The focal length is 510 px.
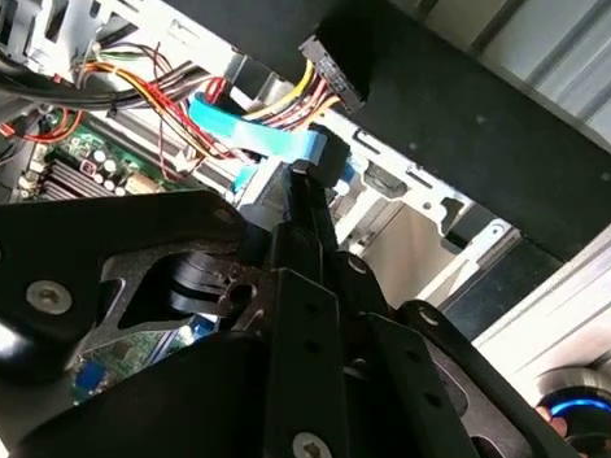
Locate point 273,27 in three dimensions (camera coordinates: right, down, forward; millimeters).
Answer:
(-10, -62, 158)

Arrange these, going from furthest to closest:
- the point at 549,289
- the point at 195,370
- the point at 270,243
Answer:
the point at 549,289
the point at 270,243
the point at 195,370

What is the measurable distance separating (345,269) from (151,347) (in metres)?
0.378

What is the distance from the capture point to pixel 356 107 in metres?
0.153

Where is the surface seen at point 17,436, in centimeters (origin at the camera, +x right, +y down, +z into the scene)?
(-3.7, 2.6, 6.2)

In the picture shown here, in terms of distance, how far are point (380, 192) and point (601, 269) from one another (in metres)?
0.265

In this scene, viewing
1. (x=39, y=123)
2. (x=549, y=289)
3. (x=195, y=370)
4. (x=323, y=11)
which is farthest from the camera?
(x=549, y=289)

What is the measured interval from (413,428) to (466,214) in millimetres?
121

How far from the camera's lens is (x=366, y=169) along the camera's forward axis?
19.8cm

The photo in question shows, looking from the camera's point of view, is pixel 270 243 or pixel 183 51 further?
pixel 183 51

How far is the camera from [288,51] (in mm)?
161

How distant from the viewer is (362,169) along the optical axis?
0.195m

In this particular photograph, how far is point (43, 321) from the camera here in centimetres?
6.7

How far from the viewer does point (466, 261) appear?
19.8 centimetres

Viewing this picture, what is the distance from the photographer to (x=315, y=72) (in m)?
0.152

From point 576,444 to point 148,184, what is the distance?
1.226ft

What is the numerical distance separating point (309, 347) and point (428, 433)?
21 mm

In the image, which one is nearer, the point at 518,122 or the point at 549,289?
the point at 518,122

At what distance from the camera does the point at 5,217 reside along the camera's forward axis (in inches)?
3.09

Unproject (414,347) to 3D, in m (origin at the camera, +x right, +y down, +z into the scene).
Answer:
(0.020, 0.022, 0.097)

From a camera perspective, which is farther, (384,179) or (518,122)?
(384,179)

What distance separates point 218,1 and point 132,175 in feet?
0.772

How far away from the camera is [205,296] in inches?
4.33
